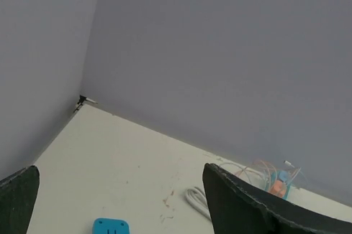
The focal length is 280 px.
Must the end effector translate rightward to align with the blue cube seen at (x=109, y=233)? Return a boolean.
false
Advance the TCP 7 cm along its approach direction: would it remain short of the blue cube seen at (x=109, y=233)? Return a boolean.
true
